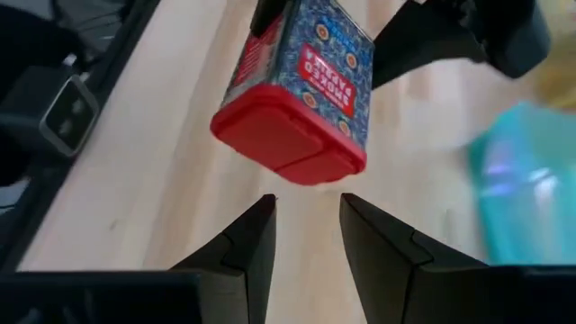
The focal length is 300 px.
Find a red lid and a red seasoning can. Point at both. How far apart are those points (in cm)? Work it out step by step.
Red lid: pixel (265, 124), depth ≈ 12.1 cm
Red seasoning can: pixel (291, 118), depth ≈ 11.5 cm
Offset across the image ≈ 1.1 cm
Depth offset = 12.1 − 11.5 = 0.6 cm
Total distance = √(offset across the image² + depth offset²) = √(1.1² + 0.6²) = 1.3 cm
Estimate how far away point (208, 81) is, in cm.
26.8
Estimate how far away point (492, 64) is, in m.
0.161
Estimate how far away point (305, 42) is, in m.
0.130
